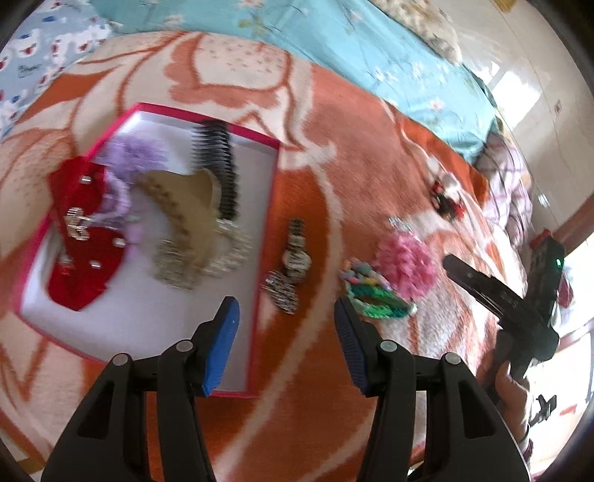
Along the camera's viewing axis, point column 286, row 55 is 354 mm out.
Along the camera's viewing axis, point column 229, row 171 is 239 mm out.
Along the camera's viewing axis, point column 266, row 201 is 243 mm out.
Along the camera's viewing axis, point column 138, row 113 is 221 mm out.
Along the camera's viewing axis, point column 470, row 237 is 391 mm out.
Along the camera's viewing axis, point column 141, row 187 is 180 mm out.
